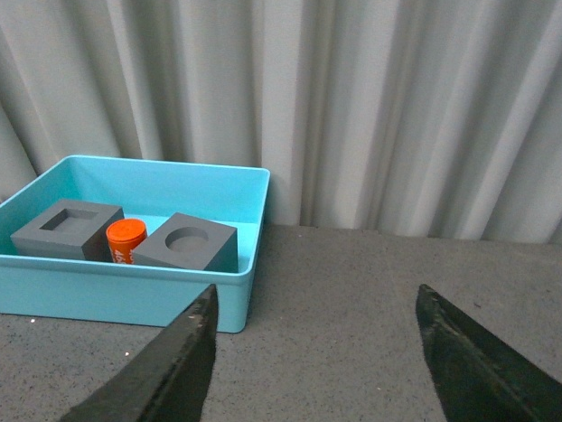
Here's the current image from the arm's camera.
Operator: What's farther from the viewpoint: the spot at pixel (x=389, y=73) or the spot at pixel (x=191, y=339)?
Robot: spot at pixel (x=389, y=73)
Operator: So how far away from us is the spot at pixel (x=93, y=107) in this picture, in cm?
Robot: 51.8
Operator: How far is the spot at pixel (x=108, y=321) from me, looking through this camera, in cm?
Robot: 40.9
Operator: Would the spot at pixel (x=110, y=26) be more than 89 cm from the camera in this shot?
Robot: No
